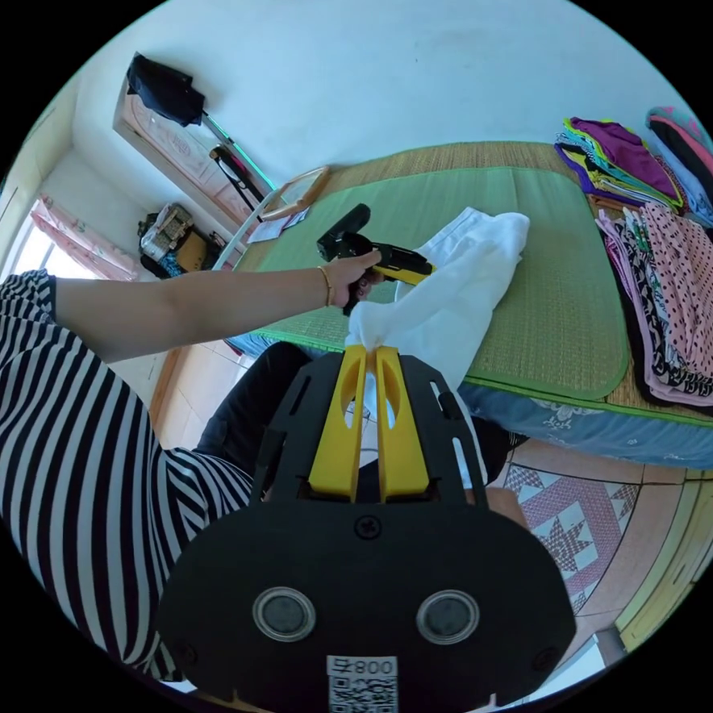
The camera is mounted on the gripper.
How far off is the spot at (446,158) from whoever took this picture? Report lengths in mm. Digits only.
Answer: 693
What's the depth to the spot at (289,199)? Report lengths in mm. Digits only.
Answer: 1106
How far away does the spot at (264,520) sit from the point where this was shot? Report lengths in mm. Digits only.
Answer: 46
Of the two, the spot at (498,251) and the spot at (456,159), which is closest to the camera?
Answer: spot at (498,251)
